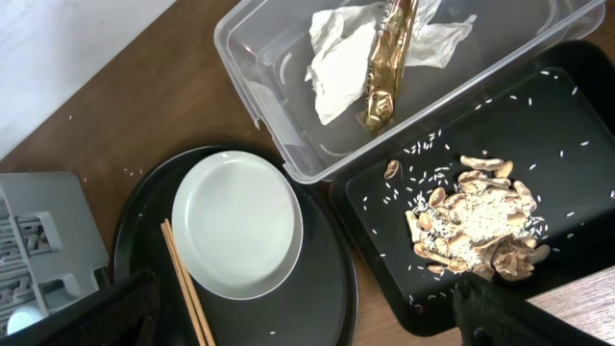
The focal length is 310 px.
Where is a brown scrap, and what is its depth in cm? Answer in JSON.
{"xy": [390, 58], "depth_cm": 32.5}
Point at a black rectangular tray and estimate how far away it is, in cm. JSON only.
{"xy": [568, 125], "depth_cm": 30.2}
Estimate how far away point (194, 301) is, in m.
0.43
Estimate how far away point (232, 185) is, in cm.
41.0
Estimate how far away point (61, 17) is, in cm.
38.5
